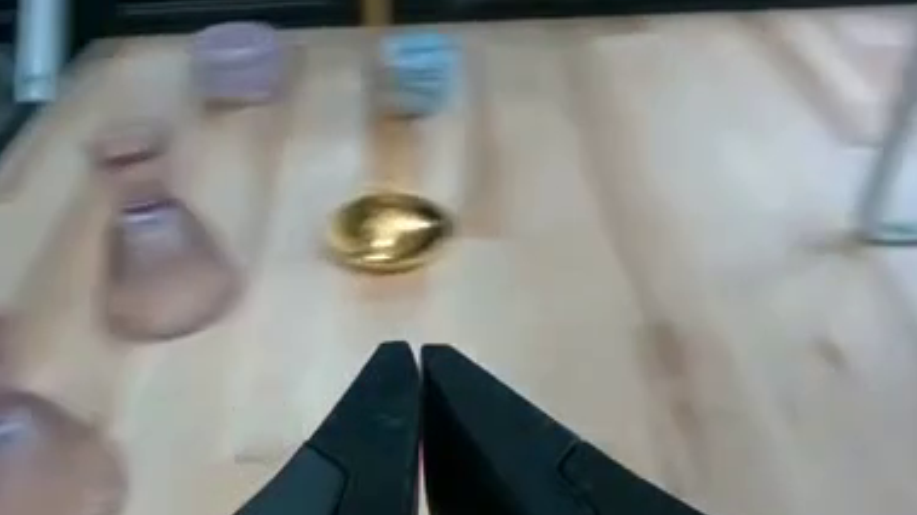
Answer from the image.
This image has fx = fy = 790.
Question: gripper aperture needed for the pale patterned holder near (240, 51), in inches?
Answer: 2.5 in

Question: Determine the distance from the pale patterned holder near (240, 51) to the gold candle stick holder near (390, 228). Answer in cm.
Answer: 19.0 cm

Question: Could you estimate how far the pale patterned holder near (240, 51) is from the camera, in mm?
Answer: 520 mm

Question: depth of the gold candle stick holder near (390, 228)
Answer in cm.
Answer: 40.8 cm

